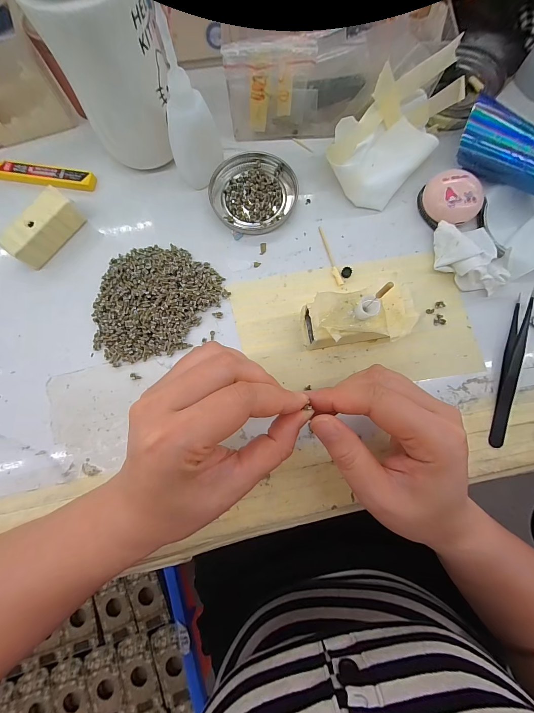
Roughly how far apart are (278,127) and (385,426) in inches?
11.43

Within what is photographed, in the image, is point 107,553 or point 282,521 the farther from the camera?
point 282,521

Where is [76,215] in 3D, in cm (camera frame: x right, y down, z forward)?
(-16.7, -12.3, 25.2)

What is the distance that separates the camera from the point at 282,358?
0.791 ft

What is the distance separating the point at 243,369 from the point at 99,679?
1.959ft

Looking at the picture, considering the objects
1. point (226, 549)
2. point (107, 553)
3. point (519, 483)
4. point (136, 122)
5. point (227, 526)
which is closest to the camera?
point (107, 553)

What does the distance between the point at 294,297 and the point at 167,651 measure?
558 millimetres

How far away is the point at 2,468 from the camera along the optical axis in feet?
0.746

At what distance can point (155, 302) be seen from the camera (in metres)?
0.241

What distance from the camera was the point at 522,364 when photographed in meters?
0.234

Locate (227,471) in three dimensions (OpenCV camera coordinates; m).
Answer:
(-0.020, 0.059, 0.147)

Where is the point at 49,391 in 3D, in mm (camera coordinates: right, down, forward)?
(-180, 29, 238)

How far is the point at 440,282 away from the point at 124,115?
29.6cm

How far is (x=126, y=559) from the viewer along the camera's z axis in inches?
6.10

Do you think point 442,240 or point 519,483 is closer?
point 442,240

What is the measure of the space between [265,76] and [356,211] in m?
0.128

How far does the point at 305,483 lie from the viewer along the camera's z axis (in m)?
0.222

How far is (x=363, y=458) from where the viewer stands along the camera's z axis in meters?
0.155

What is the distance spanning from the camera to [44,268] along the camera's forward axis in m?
0.258

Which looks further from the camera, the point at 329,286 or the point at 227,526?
the point at 329,286

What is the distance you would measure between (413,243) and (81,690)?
0.737 meters

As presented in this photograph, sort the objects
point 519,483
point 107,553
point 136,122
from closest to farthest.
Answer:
point 107,553 → point 136,122 → point 519,483

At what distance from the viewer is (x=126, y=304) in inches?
9.54
